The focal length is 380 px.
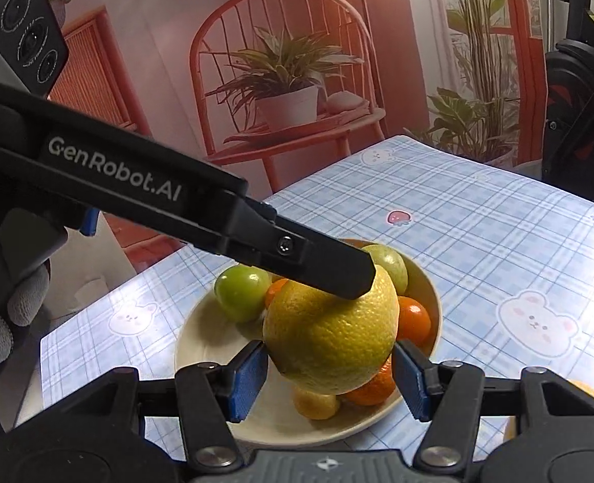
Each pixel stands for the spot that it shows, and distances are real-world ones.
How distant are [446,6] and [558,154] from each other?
0.606m

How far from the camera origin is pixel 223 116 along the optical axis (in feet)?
2.887

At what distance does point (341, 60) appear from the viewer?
0.848m

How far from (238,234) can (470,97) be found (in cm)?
101.3

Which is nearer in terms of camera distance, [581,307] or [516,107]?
[581,307]

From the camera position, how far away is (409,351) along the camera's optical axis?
121 millimetres

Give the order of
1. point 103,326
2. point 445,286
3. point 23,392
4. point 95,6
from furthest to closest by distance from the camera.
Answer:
point 23,392, point 95,6, point 103,326, point 445,286

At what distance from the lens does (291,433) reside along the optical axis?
22.0cm

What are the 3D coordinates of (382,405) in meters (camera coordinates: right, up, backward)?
(0.048, -0.094, -0.207)

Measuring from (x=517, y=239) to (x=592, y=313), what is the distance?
0.113 meters

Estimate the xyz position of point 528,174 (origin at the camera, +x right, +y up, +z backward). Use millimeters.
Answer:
(712, 213, -1048)

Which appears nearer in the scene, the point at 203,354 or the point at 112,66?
the point at 203,354

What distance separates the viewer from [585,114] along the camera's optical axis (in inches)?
33.59

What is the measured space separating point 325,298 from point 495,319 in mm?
191

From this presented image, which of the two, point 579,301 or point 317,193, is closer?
point 579,301

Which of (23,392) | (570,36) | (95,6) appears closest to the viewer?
(95,6)

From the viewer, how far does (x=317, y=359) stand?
0.428 ft

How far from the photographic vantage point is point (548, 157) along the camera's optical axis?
1067mm

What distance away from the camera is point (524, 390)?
7.3cm

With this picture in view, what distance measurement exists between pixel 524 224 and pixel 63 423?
39.8 centimetres

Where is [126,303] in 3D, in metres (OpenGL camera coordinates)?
(-0.198, -0.070, -0.420)

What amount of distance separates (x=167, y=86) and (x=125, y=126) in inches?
5.33

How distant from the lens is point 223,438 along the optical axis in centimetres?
6.4
